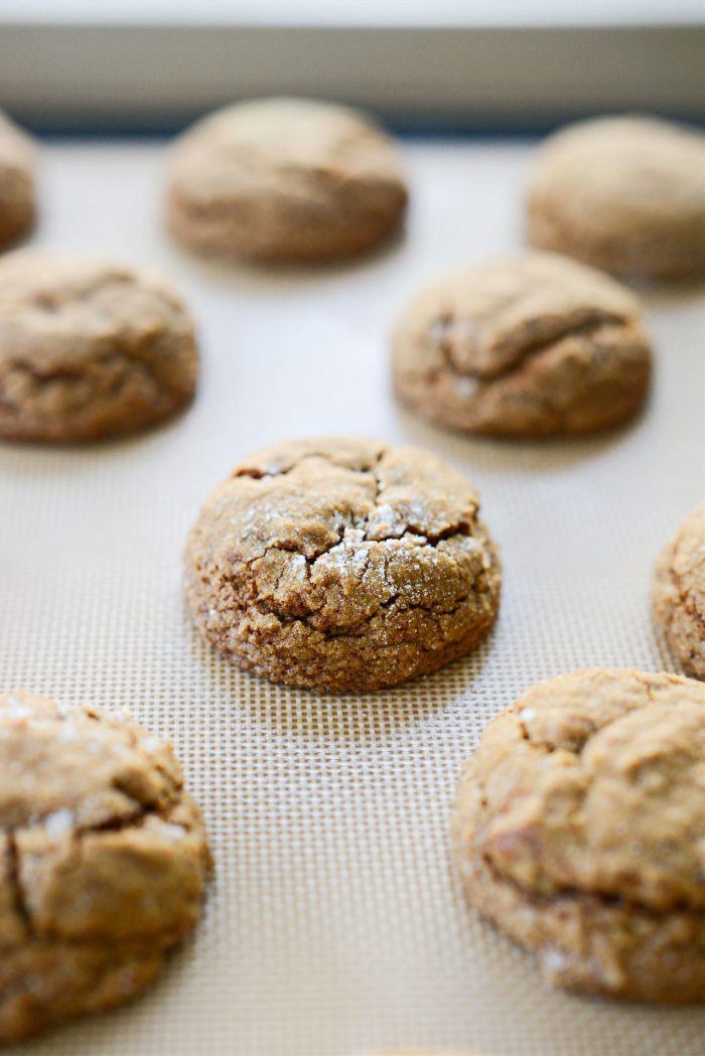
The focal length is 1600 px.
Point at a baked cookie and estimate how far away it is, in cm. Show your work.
Pixel: (342, 564)
Opposite edges: (186, 562), (499, 568)
Apparent span = √((499 - 186)² + (568 - 562)²) = 313 px
True span ≈ 6.4 cm
Depth = focal length × true span / apparent span = 1600 × 6.4 / 313 = 32.7 cm
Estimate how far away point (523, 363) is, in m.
0.379
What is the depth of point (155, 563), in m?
0.352
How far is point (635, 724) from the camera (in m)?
0.293
